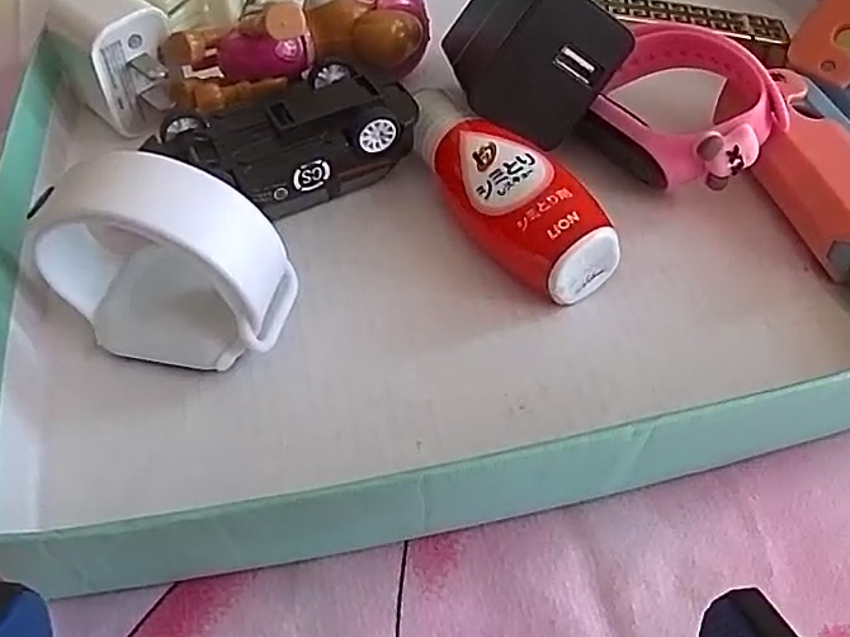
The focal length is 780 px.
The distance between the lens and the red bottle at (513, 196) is 180 millimeters.
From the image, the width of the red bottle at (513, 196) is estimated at 28 millimeters.
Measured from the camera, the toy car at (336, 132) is 194 millimeters away.
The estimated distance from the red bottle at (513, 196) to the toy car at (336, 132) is 49 millimeters.
